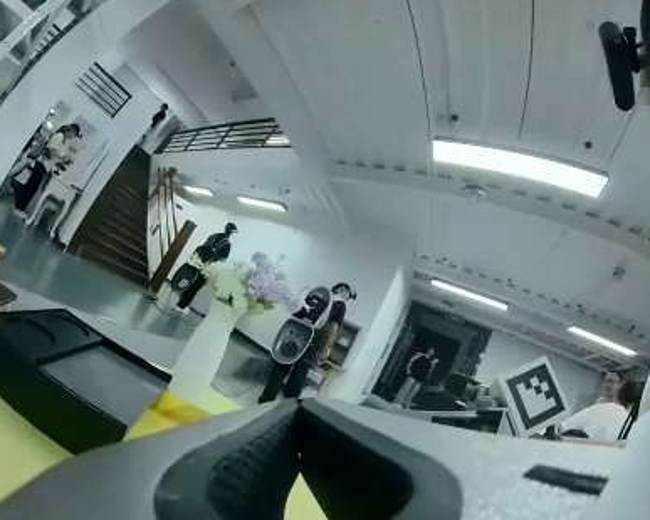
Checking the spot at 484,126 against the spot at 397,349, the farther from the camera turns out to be the spot at 397,349.
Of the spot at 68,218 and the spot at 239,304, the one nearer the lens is the spot at 239,304.
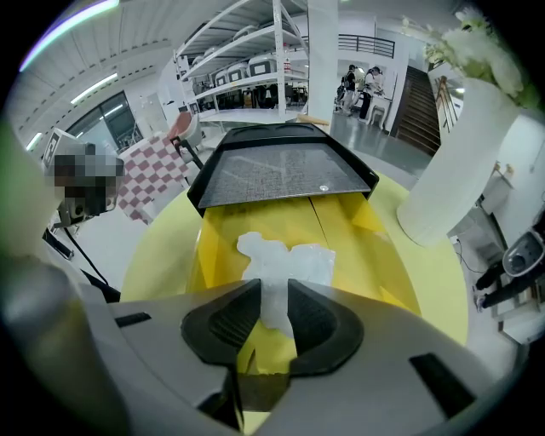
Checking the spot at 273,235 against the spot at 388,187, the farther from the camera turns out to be the spot at 388,187.
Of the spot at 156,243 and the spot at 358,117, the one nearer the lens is the spot at 156,243.
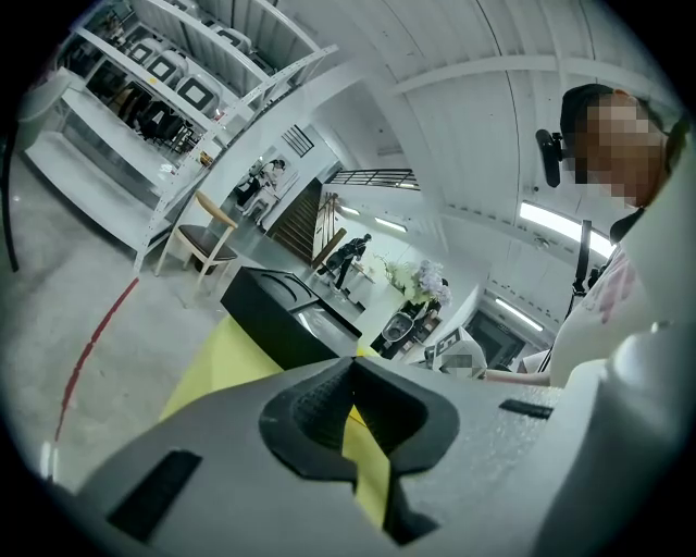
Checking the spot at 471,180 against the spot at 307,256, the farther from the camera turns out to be the spot at 307,256.
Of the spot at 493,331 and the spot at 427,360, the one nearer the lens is the spot at 427,360.
